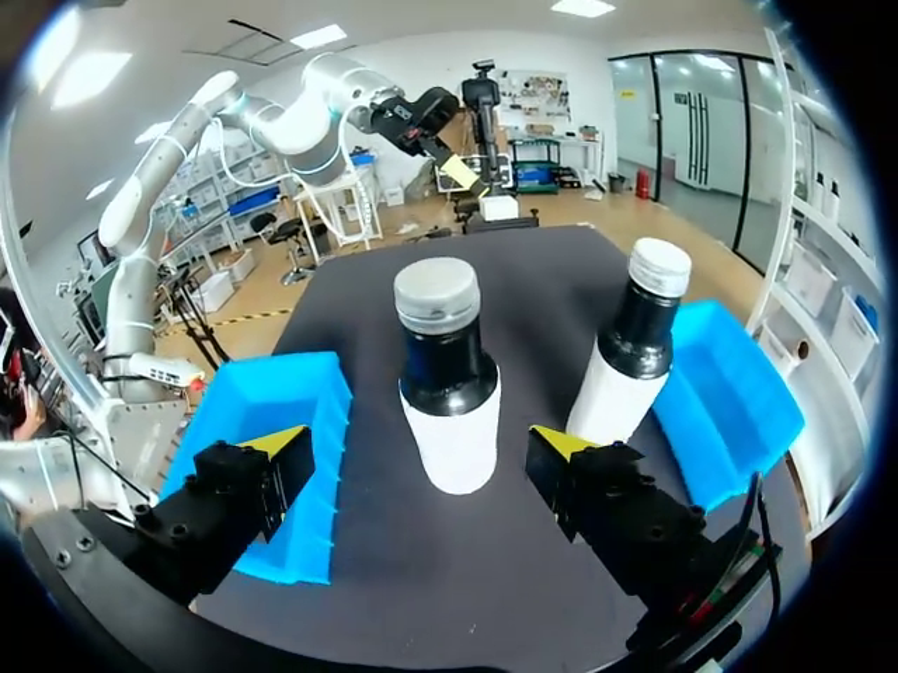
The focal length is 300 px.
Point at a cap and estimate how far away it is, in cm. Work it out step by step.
Pixel: (435, 290)
Endpoints: (394, 296), (479, 296)
Apparent span = 479 - 394 = 85 px
Actual span: about 3.8 cm
Distance = focal length * actual span / apparent span = 300 * 3.8 / 85 = 13.4 cm
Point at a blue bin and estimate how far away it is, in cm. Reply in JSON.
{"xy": [263, 396], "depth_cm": 32.7}
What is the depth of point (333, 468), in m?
0.244
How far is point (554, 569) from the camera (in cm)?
16.3
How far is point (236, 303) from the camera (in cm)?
228.4
